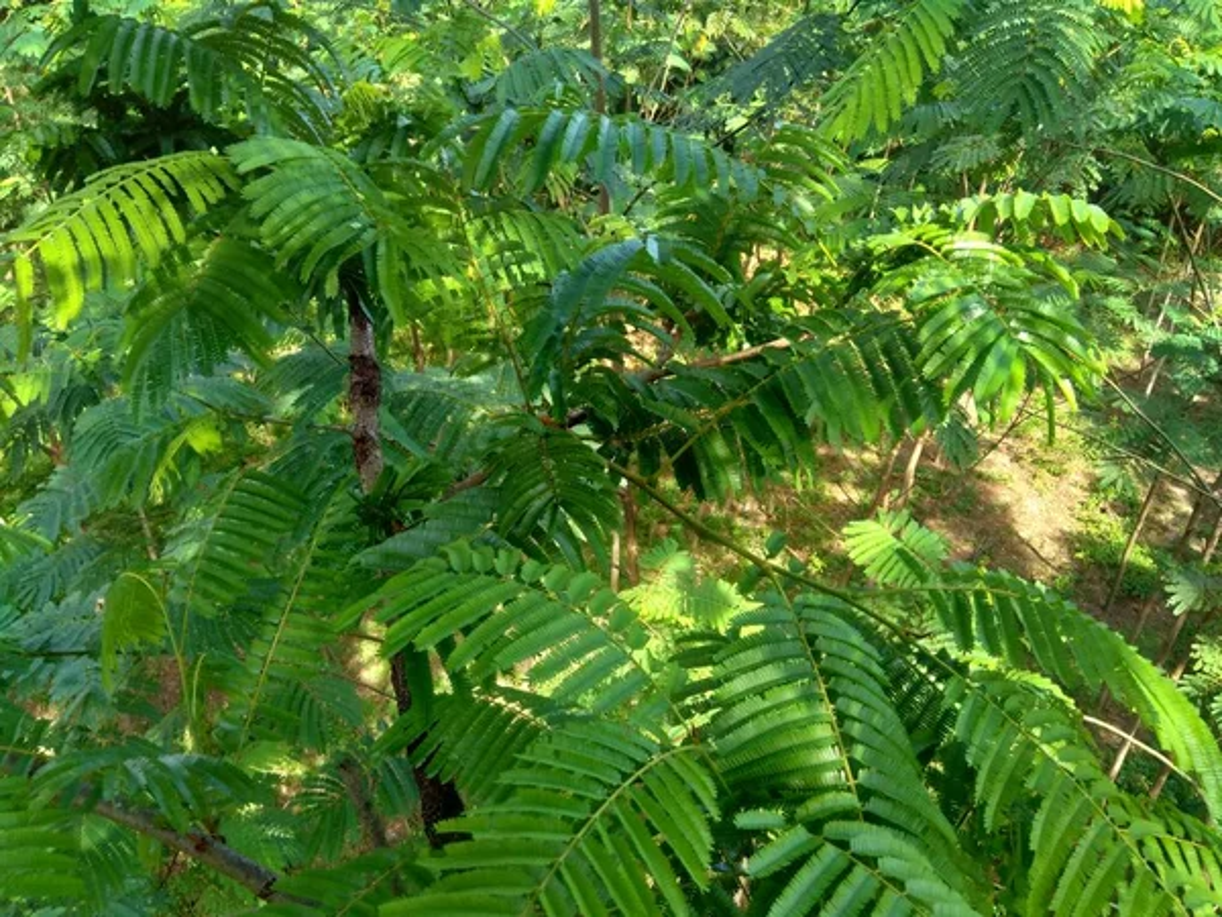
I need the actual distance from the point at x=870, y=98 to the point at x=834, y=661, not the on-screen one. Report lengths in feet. 4
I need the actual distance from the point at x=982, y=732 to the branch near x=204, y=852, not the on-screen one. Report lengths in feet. 3
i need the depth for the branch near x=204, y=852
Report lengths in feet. 4
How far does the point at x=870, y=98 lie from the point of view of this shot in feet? 6
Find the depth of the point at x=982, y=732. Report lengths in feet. 4
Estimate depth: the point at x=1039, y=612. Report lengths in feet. 4
